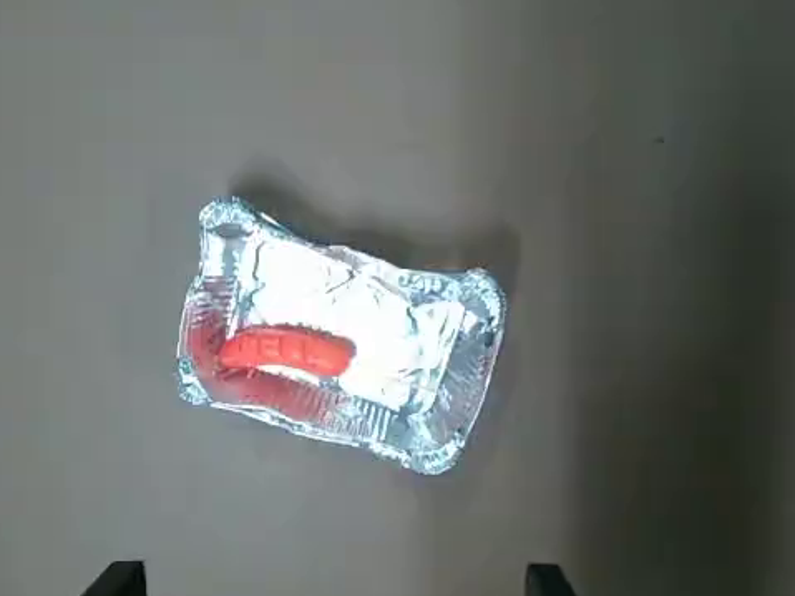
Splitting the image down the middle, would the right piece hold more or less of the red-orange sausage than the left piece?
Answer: less
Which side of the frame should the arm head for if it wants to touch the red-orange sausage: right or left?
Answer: left
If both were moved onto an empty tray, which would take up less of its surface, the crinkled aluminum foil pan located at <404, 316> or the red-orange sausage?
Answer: the red-orange sausage
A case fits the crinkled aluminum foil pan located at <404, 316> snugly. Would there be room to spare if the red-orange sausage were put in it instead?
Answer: yes
